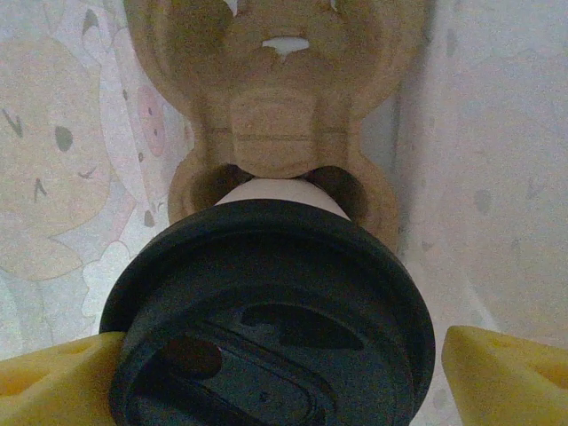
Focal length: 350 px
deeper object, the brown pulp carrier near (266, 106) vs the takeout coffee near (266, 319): The brown pulp carrier
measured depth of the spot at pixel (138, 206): 21.1 centimetres
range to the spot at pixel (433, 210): 18.9 centimetres
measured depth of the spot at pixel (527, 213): 18.3 centimetres
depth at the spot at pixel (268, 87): 13.1 centimetres
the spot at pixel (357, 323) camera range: 7.4 centimetres
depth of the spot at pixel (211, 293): 7.4 centimetres
